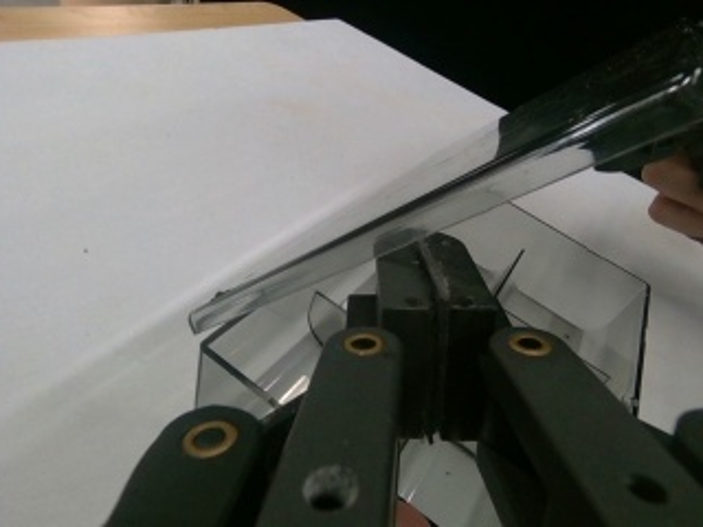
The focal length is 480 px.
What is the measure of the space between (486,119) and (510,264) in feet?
0.873

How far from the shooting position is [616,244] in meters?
0.357

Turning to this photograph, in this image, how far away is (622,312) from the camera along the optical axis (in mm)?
237

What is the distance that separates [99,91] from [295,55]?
200mm

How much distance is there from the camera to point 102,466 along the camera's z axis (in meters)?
0.145

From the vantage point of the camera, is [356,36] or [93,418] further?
[356,36]

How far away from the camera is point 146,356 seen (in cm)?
17.6

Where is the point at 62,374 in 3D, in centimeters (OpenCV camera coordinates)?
(-9.7, 3.7, 16.2)

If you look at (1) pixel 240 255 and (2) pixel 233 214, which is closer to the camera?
(1) pixel 240 255

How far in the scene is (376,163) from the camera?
33.8 cm

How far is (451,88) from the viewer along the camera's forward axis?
51.8cm

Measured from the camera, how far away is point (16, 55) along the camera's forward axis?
0.984 ft

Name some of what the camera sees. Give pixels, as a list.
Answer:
- lid (517, 165)

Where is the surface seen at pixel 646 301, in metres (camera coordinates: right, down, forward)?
(0.138, 0.018, 0.216)

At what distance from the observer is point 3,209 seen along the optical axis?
207mm

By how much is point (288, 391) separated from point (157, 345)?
0.171ft

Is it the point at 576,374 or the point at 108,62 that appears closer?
the point at 576,374

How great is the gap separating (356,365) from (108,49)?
0.366 m
